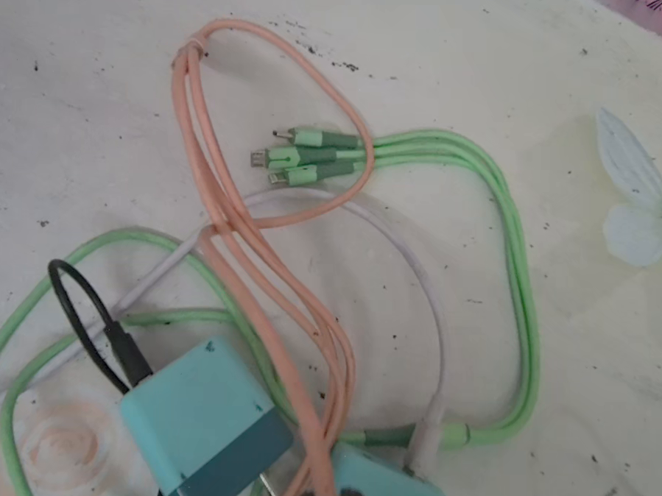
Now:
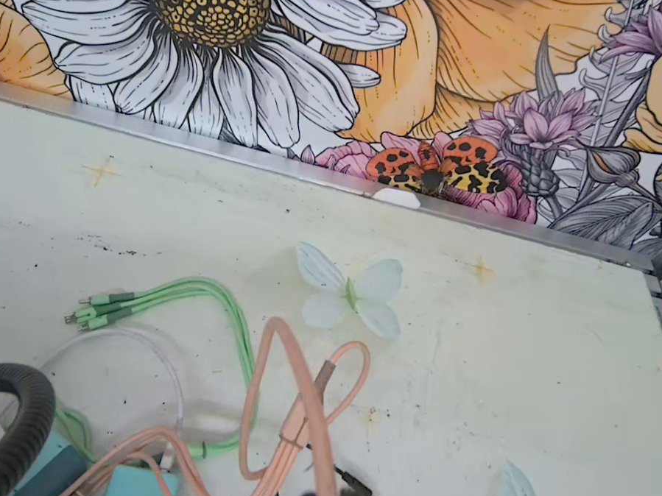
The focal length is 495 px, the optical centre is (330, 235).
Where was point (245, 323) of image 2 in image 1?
[519, 229]
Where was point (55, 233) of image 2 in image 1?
[237, 7]
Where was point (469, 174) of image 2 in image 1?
out of view
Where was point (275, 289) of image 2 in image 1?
[565, 182]
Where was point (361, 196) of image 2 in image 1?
out of view
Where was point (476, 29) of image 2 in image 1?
out of view
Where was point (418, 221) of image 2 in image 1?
out of view
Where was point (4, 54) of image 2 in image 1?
out of view
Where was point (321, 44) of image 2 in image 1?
out of view
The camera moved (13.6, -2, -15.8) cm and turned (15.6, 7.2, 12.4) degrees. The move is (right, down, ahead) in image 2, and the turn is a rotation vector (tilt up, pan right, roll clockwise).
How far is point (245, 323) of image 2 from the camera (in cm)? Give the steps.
In image 1: (519, 229)
Lens distortion: small
Without the rotation = (519, 229) rotated by (-15.6, -7.2, -12.4) degrees = (463, 329)
Parallax in x = 463 - 245 = 218 px
Pixels from centre = 463 - 330 = 133 px
Depth = (focal length * move right - pixels from centre * move ahead) / parallax = (495 * 13.6 - 133 * (-15.8)) / 218 = (6732 - (-2101.4)) / 218 = 8833.4 / 218 = 40.5 cm
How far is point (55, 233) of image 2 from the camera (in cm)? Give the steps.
In image 1: (237, 7)
Lens distortion: small, but non-square pixels can throw off triangulation
Depth ~ 41.1 cm
